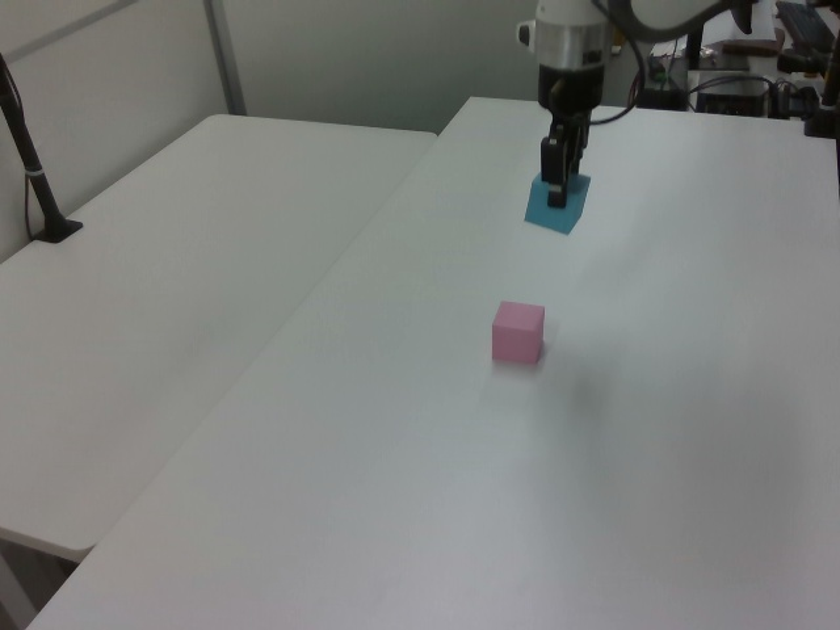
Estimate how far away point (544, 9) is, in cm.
88.1
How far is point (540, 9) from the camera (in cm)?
88.8
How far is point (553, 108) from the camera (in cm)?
93.6
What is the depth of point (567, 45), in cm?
88.1
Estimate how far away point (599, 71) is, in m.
0.92
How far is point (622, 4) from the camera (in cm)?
77.2
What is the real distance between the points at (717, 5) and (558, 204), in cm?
30.7
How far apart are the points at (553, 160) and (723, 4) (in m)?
0.25
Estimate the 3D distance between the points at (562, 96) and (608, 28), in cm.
8.7
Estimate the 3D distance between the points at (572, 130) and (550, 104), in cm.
4.6
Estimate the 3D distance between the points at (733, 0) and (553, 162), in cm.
26.1
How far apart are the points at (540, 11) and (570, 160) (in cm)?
17.8
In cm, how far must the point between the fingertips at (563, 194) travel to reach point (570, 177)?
3.0
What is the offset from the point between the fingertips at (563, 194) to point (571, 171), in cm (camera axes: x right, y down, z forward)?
1.2, -3.2, 0.7
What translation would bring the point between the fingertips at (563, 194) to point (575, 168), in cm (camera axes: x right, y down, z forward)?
1.6, -3.4, 0.3
